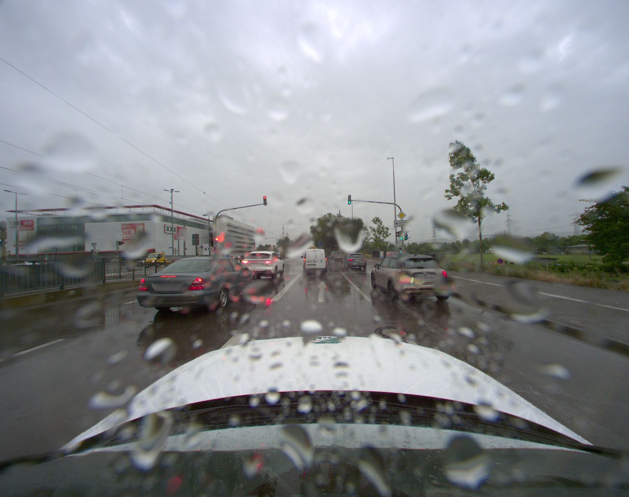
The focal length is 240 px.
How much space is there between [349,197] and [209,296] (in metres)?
17.6

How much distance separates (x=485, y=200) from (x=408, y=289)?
418 inches

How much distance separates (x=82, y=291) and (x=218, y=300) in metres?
6.22

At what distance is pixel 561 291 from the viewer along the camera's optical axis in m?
6.98

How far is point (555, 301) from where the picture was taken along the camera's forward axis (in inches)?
233

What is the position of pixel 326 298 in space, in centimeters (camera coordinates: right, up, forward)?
(50, -340, 1589)

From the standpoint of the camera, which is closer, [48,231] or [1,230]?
[48,231]

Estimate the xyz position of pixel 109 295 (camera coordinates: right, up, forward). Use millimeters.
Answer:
(-7689, -1752, 8624)

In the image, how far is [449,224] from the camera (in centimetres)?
1999

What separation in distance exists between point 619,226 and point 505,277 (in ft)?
109

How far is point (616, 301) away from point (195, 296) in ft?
33.1

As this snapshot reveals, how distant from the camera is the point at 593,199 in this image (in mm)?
28416

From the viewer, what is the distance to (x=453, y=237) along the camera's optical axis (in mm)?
19888

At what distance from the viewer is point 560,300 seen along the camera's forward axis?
6075 mm

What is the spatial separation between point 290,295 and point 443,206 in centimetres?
1737

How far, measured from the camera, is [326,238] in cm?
7732

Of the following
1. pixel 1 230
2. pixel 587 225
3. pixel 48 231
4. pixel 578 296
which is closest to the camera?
pixel 578 296

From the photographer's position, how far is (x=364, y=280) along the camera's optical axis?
19652 millimetres

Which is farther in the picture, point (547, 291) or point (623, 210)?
point (623, 210)

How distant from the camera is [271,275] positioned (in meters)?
12.9

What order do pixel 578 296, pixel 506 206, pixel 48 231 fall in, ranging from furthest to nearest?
pixel 48 231 → pixel 506 206 → pixel 578 296

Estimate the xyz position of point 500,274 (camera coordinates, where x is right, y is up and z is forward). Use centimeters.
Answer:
(877, -129, 1140)

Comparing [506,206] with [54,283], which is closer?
[54,283]
